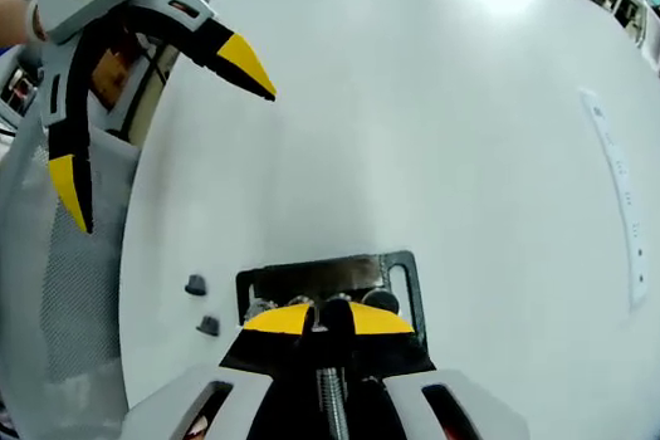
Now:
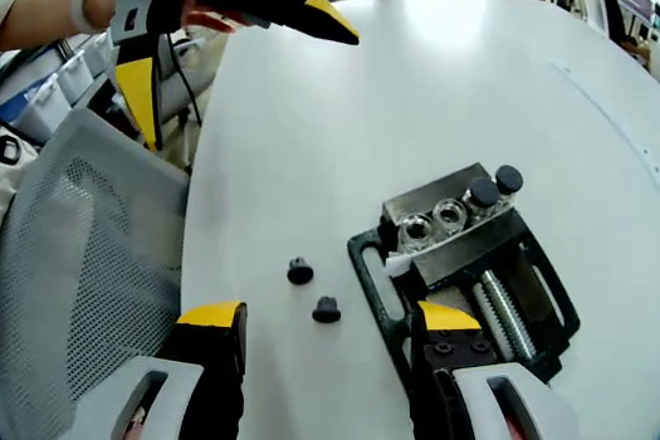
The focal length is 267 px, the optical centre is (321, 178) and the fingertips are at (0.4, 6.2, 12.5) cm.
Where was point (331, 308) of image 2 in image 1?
[211, 329]
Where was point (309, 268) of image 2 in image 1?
[200, 290]
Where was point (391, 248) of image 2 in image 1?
[275, 298]
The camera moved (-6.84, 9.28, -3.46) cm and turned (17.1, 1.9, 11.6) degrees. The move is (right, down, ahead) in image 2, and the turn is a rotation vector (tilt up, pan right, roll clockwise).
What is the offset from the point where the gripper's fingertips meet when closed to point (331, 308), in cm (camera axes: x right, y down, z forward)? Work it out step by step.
In image 1: (211, 329)
Lens distortion: too large to triangulate
Depth by eye ≈ 15.6 cm
Right of the camera ≈ 0.6 cm
Down from the camera ≈ 8.3 cm
From the fingertips = (right, down, depth) - fingertips = (0.6, 8.3, 15.6) - (0.4, 6.2, 12.5) = (0.2, 2.1, 3.1) cm
If I closed now, would that point be between the fingertips? no
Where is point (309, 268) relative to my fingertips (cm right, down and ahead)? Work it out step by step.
In image 1: (200, 290)
Lens distortion: too large to triangulate
Depth by eye ≈ 17.8 cm
Right of the camera ≈ -0.8 cm
Down from the camera ≈ 6.2 cm
From the fingertips = (right, down, depth) - fingertips = (-0.8, 6.2, 17.8) - (0.4, 6.2, 12.5) = (-1.2, 0.0, 5.3) cm
If I closed now, would that point be between the fingertips? no
